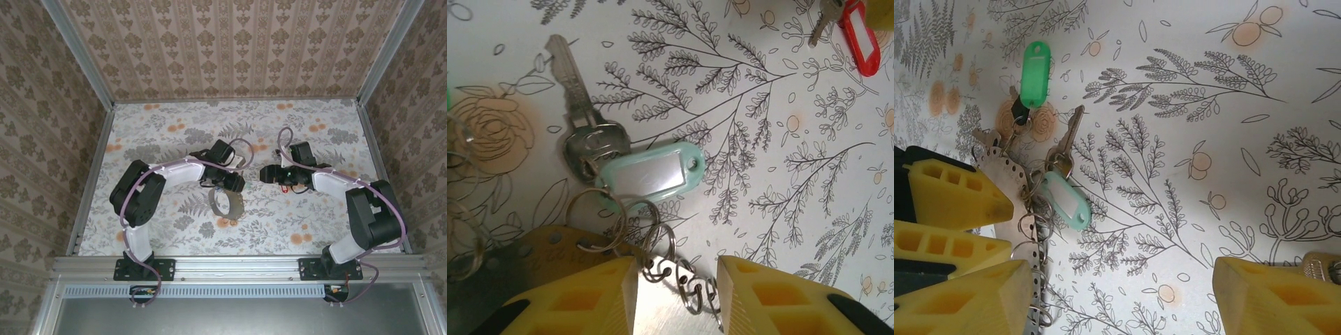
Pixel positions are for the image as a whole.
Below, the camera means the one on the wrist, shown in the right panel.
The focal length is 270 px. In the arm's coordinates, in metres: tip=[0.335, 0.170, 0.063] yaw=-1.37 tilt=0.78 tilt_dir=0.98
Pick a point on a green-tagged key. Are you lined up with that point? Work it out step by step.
Green-tagged key: at (1033, 66)
Spot straight below the gripper: (1181, 245)
Offset right in the picture ≈ -0.104 m
Offset up in the picture ≈ 0.117 m
Picture right, in the arm's axes = (cos(yaw), sin(yaw)) = (cos(-1.37), sin(-1.37)) = (0.199, -0.980)
Picture up, in the arm's axes = (-sin(yaw), cos(yaw)) = (0.980, 0.199)
Move = offset right × picture right + offset up × picture up = -0.104 × (0.199, -0.980) + 0.117 × (0.980, 0.199) = (0.094, 0.125) m
New position = tip + move = (0.335, 0.170) + (0.094, 0.125) = (0.429, 0.295) m
Length of the move = √(0.094² + 0.125²) = 0.156 m
Lined up (within 0.02 m)? 0.156 ≥ 0.02, so no
